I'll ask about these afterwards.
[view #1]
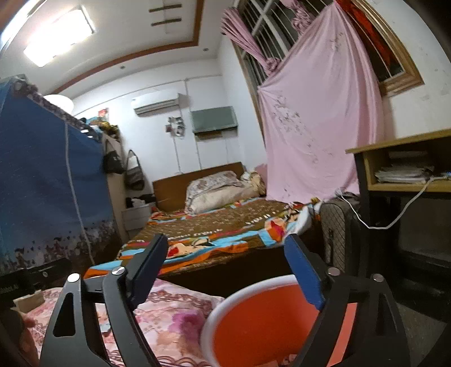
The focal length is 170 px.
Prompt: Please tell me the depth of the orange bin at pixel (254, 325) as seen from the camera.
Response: 0.270 m

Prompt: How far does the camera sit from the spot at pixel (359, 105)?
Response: 0.612 m

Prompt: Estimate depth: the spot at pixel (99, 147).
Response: 1.601 m

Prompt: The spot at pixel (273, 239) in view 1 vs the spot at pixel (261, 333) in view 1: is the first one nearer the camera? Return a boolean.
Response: false

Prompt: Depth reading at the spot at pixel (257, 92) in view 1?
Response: 1.785 m

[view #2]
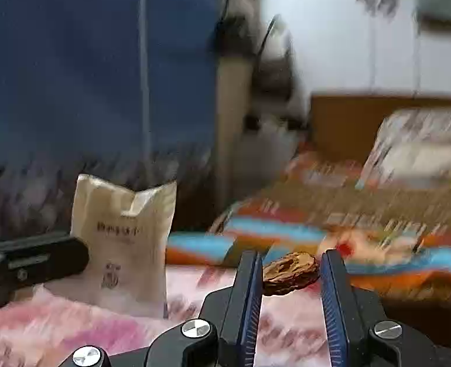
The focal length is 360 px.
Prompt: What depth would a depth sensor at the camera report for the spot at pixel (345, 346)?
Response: 0.073 m

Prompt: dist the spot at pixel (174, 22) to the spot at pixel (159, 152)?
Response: 0.601 m

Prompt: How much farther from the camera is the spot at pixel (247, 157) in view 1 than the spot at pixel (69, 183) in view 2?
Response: 1.527 m

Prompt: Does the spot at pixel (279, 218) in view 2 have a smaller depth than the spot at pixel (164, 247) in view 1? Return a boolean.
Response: false

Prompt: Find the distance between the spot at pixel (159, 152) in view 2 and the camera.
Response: 1.499 m

